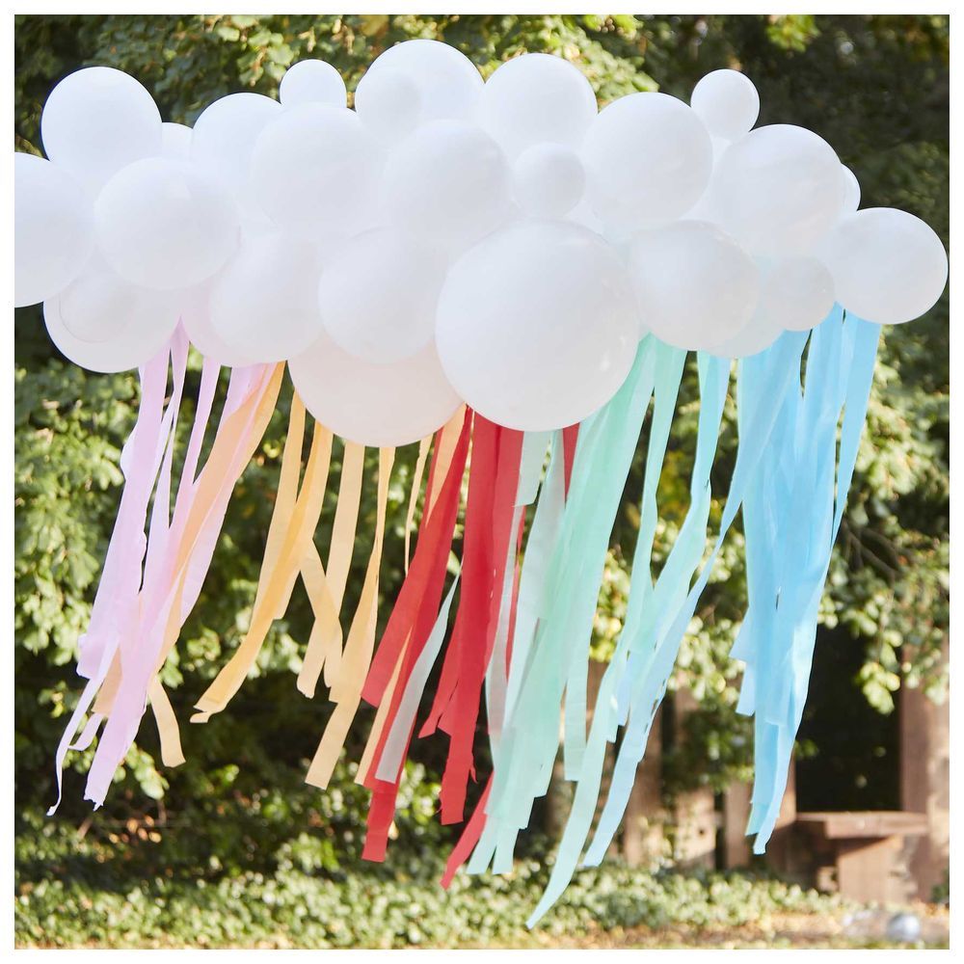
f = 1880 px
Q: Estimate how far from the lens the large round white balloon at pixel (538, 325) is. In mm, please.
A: About 3200 mm.
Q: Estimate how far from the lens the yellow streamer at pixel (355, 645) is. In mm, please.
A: About 3856 mm.
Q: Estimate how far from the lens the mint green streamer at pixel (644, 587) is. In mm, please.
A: About 3914 mm.
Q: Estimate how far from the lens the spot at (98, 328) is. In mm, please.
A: About 3515 mm.
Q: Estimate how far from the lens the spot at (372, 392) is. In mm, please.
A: About 3586 mm.
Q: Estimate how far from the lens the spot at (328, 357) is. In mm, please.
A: About 3574 mm.
